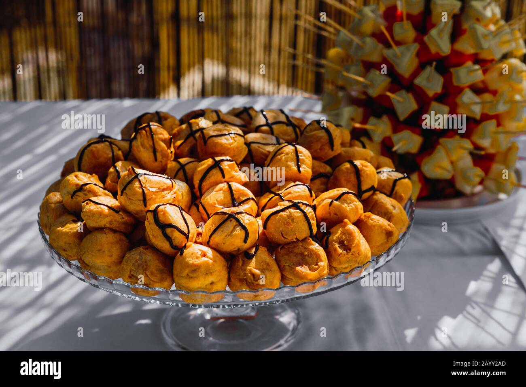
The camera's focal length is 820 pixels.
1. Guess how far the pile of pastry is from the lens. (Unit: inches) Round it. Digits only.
26
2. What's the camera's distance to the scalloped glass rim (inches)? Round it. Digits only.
25
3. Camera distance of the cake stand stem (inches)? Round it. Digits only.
30
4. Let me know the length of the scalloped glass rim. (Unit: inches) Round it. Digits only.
11
